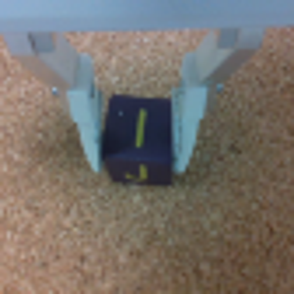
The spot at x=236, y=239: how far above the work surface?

Around 0.000m.

